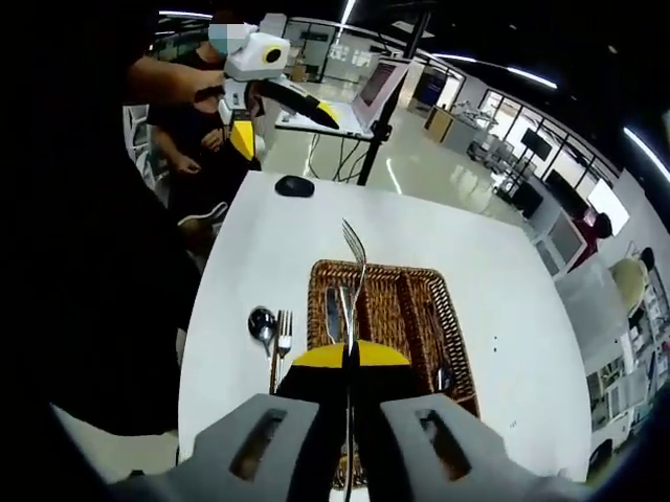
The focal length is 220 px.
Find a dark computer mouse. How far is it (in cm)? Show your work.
Pixel: (294, 186)
Edge pixels: (275, 185), (314, 187)
Size in the image = sqrt((314 - 275)^2 + (187 - 185)^2) = 39 px
True size: about 9.8 cm
Depth = focal length * true size / size in the image = 220 * 9.8 / 39 = 55.3 cm
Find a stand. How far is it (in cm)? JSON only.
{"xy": [374, 149], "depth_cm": 73.9}
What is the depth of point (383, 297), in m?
0.395
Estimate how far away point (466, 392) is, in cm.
26.4
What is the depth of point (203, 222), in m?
0.629
